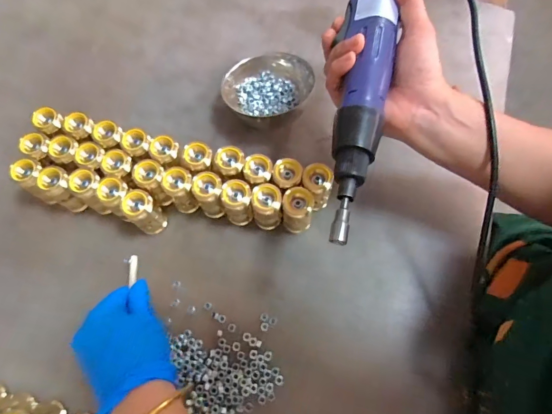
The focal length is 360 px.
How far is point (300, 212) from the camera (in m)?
0.373
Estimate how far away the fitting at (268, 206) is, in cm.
38.3
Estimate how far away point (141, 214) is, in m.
0.374
